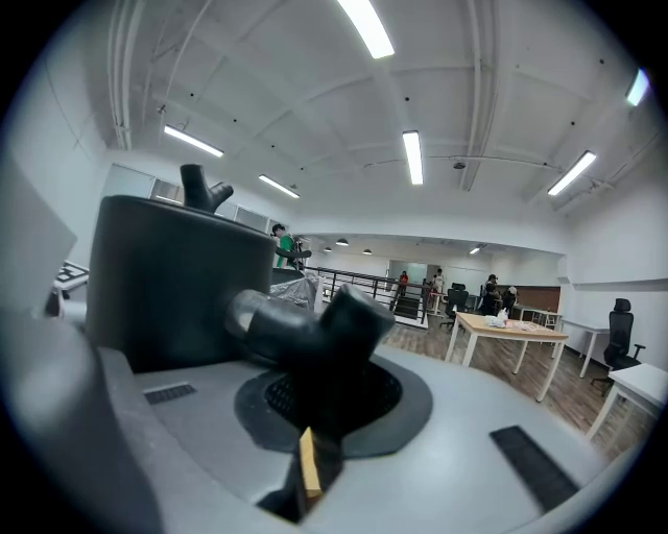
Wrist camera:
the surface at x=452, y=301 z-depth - 3120 mm
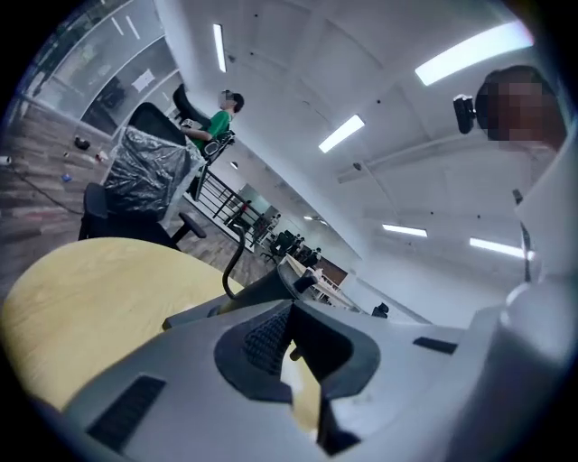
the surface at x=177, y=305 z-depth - 204 mm
